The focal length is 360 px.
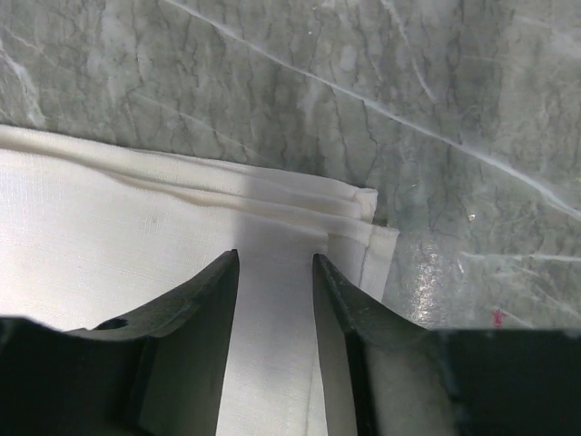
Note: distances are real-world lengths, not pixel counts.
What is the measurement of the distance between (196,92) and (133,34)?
1.52 inches

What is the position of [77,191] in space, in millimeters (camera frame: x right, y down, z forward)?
(-100, -14, 167)

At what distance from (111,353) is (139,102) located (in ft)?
0.46

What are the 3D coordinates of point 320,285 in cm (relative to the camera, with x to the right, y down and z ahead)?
(1.1, 2.2, 12.3)

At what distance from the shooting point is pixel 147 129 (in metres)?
0.16

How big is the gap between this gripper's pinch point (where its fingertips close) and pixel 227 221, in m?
0.03

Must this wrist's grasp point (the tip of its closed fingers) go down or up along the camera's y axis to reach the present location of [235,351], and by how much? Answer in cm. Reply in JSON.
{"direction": "down", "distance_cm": 4.3}

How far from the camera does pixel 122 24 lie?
0.16m

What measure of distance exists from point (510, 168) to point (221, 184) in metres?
0.12

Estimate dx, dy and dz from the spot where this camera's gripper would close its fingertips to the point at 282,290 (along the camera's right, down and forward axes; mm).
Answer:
(3, 14, 10)

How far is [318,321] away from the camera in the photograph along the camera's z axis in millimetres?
134

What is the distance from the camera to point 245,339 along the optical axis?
164mm

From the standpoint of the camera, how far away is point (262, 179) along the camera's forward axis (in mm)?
156

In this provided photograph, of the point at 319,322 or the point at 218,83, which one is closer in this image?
the point at 319,322

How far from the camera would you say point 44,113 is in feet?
0.55

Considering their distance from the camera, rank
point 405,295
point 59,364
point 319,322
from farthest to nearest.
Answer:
point 405,295 > point 319,322 > point 59,364

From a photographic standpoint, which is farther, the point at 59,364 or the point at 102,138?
the point at 102,138

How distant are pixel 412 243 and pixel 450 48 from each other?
0.08m

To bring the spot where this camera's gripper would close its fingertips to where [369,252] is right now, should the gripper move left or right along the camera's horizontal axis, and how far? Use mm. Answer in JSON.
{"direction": "right", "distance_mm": 41}

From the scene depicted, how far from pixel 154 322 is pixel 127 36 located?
0.14 m

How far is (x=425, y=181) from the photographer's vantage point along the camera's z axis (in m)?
0.15

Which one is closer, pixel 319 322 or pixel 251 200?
pixel 319 322

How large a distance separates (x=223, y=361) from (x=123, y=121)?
0.378 feet

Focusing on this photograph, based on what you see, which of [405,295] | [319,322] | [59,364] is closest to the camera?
[59,364]

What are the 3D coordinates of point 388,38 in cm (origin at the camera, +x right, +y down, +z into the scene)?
(4.0, -7.4, 14.4)

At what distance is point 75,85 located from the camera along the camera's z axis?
0.16 meters

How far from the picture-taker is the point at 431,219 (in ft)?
0.49
